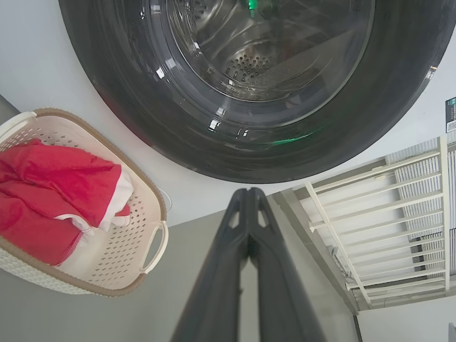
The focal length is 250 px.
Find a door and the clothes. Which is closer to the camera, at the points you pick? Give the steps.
Door: at (252, 145), depth ≈ 43.3 cm
Clothes: at (37, 190), depth ≈ 37.3 cm
Compare the depths: 37.3 < 43.3
Closer to the camera: clothes
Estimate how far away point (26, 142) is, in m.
0.387
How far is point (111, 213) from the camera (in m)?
0.439
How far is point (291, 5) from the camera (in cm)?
35.2
